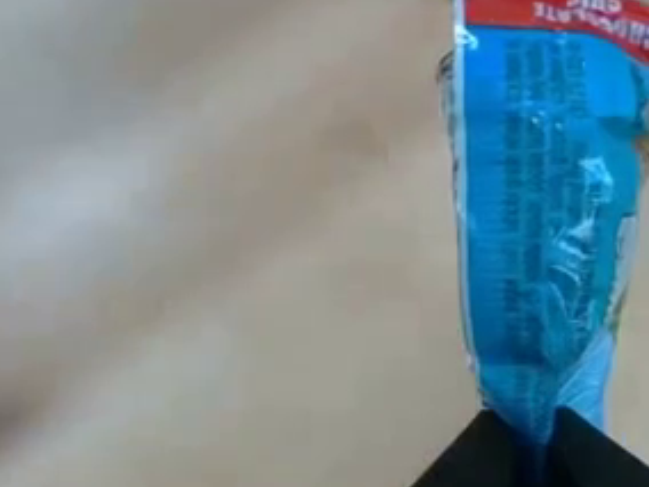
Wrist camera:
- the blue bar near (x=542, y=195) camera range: 9.5 cm
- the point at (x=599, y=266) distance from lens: 9.5 cm
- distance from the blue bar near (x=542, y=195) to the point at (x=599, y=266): 1.2 cm
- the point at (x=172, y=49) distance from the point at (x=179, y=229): 5.0 cm
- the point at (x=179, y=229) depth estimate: 21.3 cm
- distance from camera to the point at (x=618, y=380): 21.8 cm
